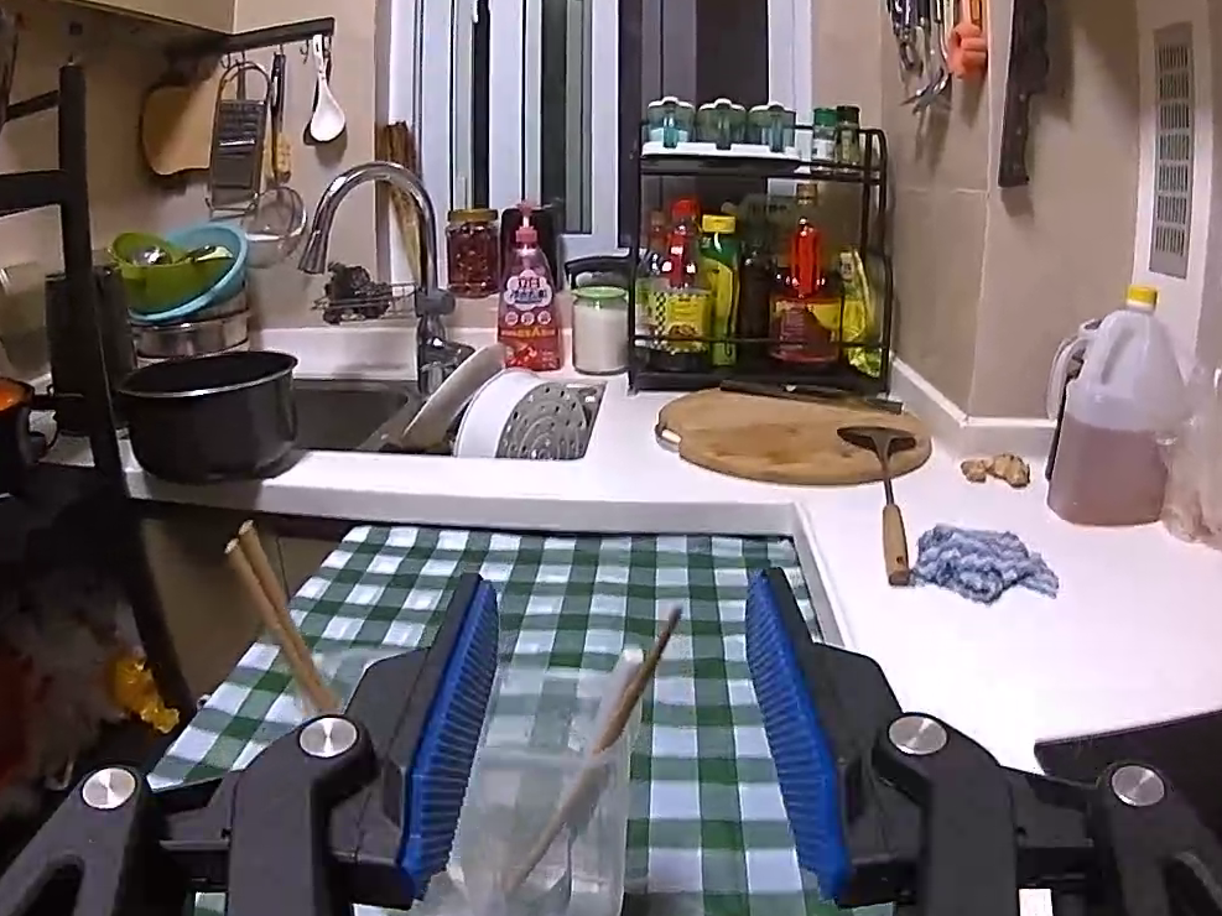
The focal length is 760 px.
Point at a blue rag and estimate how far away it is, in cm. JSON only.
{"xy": [973, 562], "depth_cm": 58.1}
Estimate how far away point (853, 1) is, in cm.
114.3
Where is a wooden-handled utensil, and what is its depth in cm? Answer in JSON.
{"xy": [877, 440], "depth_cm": 84.7}
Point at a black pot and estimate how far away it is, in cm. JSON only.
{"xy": [217, 417], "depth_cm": 74.6}
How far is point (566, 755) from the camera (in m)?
0.296
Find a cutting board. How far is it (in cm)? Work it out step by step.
Pixel: (759, 440)
Edges: (656, 427), (928, 455)
Apparent size = sqrt((928 - 656)^2 + (455 - 427)^2) = 273 px
True size ≈ 34.5 cm
Depth = focal length * true size / apparent size = 760 * 34.5 / 273 = 96.0 cm
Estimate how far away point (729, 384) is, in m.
1.096
